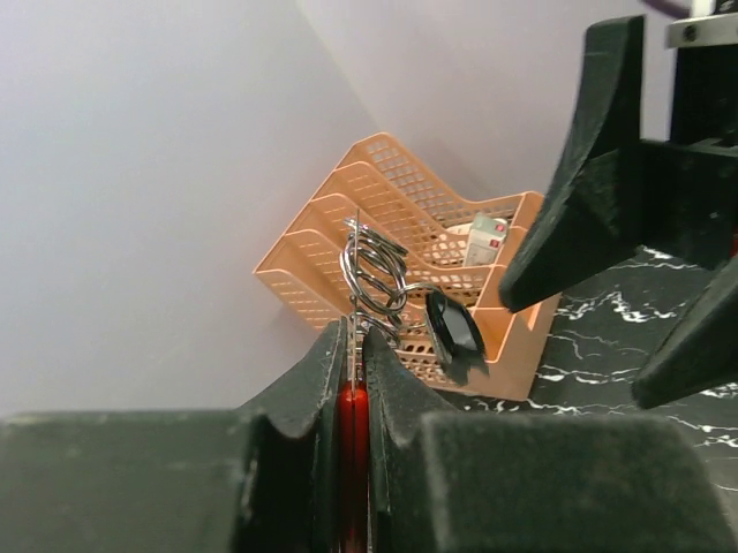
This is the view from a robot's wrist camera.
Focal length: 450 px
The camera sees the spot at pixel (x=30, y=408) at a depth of 542 millimeters.
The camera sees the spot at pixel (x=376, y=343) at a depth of 122 millimeters.
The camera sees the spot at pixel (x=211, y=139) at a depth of 704 millimeters.
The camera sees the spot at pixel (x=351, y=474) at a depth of 83 millimeters.
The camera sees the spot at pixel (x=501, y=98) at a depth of 750 millimeters.
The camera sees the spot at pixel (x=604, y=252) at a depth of 201 millimeters.
